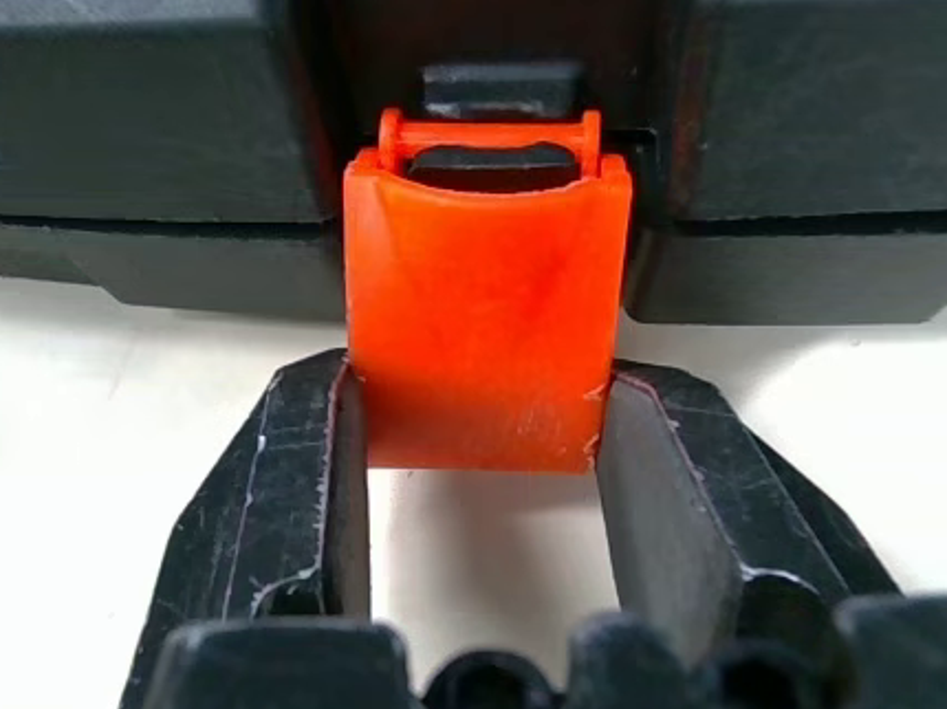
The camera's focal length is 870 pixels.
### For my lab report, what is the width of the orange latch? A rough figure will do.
1 inch

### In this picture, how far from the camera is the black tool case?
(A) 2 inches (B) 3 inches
(B)

